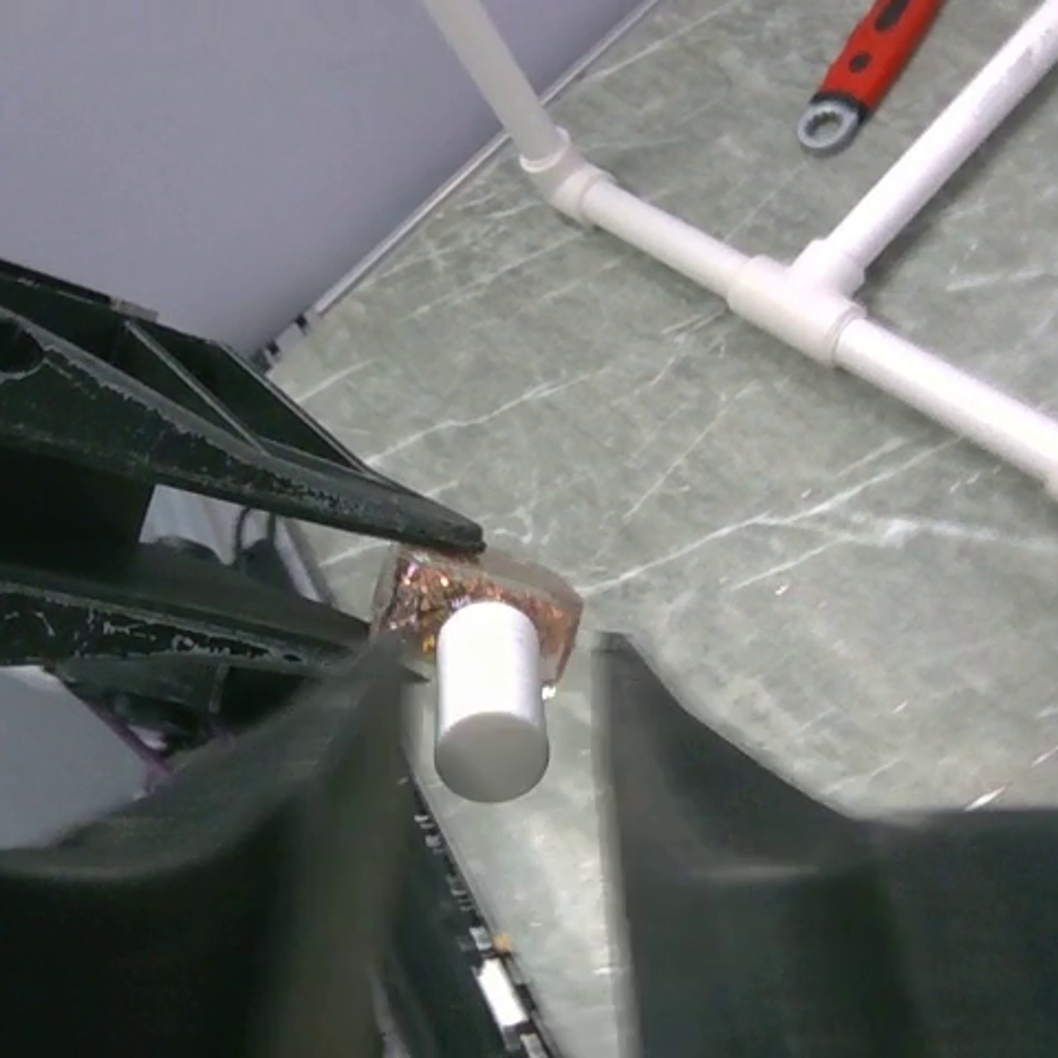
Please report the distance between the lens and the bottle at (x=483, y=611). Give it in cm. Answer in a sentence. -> The depth of the bottle at (x=483, y=611) is 15.0 cm.
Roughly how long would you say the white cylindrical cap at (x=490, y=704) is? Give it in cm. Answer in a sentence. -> End to end, the white cylindrical cap at (x=490, y=704) spans about 3.0 cm.
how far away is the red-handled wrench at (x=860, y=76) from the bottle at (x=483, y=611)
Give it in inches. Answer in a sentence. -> In the real scene, the bottle at (x=483, y=611) and the red-handled wrench at (x=860, y=76) are separated by 19.7 in, point to point.
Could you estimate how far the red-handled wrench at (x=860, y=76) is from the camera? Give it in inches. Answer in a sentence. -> The camera is separated from the red-handled wrench at (x=860, y=76) by 20.9 in.
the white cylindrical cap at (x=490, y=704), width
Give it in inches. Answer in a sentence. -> A grasp on the white cylindrical cap at (x=490, y=704) requires a jaw opening of about 0.6 in.
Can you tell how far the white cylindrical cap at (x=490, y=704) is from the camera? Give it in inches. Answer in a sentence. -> The white cylindrical cap at (x=490, y=704) appears at a camera distance of 5.2 in.
